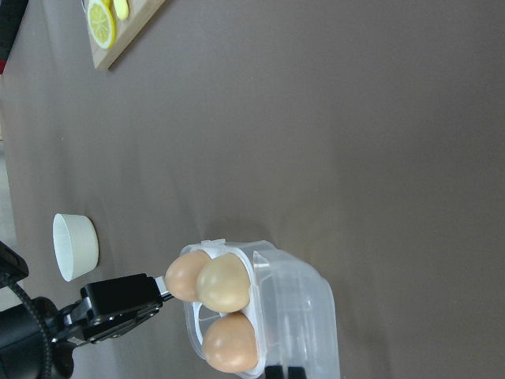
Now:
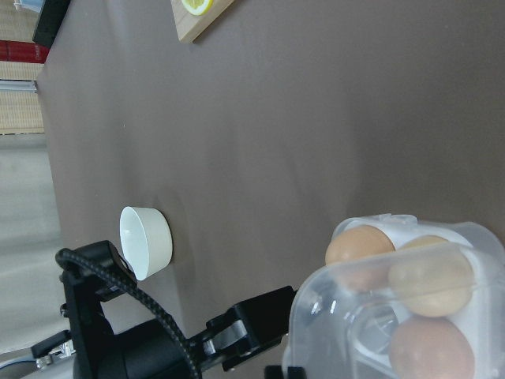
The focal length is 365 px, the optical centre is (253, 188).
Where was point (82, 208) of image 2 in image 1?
[32, 214]
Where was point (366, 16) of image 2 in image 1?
[210, 63]
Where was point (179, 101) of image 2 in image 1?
[100, 119]
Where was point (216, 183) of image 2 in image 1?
[126, 193]
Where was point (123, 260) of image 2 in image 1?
[11, 256]
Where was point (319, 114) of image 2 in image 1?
[187, 138]
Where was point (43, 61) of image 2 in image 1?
[1, 72]
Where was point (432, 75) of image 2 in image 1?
[246, 113]
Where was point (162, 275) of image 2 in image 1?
[92, 277]
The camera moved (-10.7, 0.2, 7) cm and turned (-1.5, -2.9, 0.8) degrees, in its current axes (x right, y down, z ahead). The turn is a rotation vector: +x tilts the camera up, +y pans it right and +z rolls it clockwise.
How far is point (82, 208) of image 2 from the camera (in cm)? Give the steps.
In image 1: (32, 214)
Lens distortion: small
With the camera's turn undone = (32, 214) rotated by (1.5, 2.9, -0.8) degrees = (57, 207)
Disparity in x = 57 - 82 = -25 px
Pixels from centre = 57 - 253 = -196 px
Depth = (focal length * move right - pixels from centre * move ahead) / disparity = (365 * (-10.7) - (-196) * 7) / (-25) = (-3905.5 - (-1372)) / (-25) = -2533.5 / (-25) = 101.3 cm
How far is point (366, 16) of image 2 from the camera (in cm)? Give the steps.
In image 1: (210, 63)
Lens distortion: small
With the camera's turn undone = (210, 63) rotated by (1.5, 2.9, -0.8) degrees = (227, 53)
Disparity in x = 227 - 366 = -139 px
Pixels from centre = 227 - 253 = -26 px
Depth = (focal length * move right - pixels from centre * move ahead) / disparity = (365 * (-10.7) - (-26) * 7) / (-139) = (-3905.5 - (-182)) / (-139) = -3723.5 / (-139) = 26.8 cm
